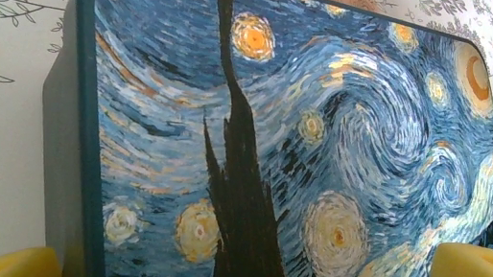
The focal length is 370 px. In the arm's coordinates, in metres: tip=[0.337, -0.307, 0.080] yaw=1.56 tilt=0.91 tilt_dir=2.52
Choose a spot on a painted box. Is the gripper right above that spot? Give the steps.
Painted box: at (293, 164)
Going straight down, the gripper lands at: (245, 262)
Offset right in the picture: about 0.005 m
Offset up in the picture: about 0.024 m
Picture right, in the arm's axes = (cos(yaw), sin(yaw)) = (cos(1.56), sin(1.56)) = (0.011, 1.000)
Picture up, in the arm's axes = (-sin(yaw), cos(yaw)) = (-1.000, 0.011)
Move = offset right * picture right + offset up * picture up = 0.005 * (0.011, 1.000) + 0.024 * (-1.000, 0.011) = (-0.024, 0.005) m
New position = tip + move = (0.337, -0.307) + (-0.024, 0.005) = (0.313, -0.302) m
Distance to move = sqrt((-0.024)^2 + 0.005^2) = 0.025 m
Lined up (within 0.02 m)? 0.025 >= 0.02, so no
